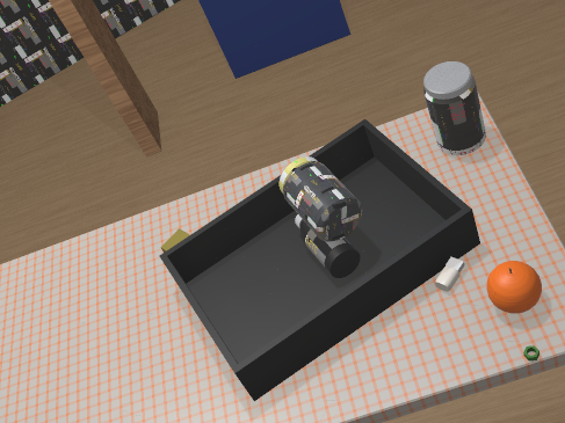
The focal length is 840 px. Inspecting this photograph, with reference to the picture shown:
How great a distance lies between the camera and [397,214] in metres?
1.251

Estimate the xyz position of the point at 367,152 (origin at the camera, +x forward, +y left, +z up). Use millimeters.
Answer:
(1330, -134, 94)

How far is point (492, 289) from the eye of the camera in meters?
1.062

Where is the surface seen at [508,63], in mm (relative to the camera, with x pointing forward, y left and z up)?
(2771, -741, 487)

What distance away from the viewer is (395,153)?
123.8cm

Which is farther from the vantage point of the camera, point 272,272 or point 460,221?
point 272,272

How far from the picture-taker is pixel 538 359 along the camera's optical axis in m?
1.035

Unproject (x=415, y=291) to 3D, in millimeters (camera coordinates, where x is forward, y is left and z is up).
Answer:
(1156, -183, -110)

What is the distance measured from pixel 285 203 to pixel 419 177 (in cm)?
21.8

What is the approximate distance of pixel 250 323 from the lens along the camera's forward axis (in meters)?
1.206

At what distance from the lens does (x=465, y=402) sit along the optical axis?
6.728 feet

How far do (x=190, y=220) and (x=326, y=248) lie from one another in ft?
0.968

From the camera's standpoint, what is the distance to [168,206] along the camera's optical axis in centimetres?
142.7

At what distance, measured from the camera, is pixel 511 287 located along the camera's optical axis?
1.045 m

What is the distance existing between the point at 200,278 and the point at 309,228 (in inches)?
7.75

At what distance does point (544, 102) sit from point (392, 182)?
1487mm

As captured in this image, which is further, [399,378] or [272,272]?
[272,272]

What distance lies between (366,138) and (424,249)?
26.0 centimetres

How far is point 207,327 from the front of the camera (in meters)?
1.133

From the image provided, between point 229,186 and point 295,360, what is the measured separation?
0.397 meters
